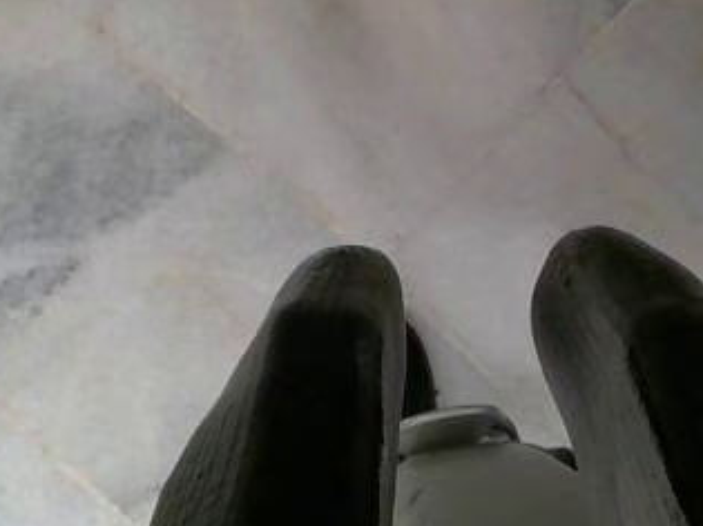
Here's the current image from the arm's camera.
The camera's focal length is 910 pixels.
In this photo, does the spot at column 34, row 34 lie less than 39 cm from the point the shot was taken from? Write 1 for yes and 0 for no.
0
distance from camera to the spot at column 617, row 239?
Approximately 9.5 cm.
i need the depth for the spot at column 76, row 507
Roughly 65.2 cm from the viewpoint.
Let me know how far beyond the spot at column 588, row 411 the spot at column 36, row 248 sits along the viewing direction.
Looks like 57.2 cm.
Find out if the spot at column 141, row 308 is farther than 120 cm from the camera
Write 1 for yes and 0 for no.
0
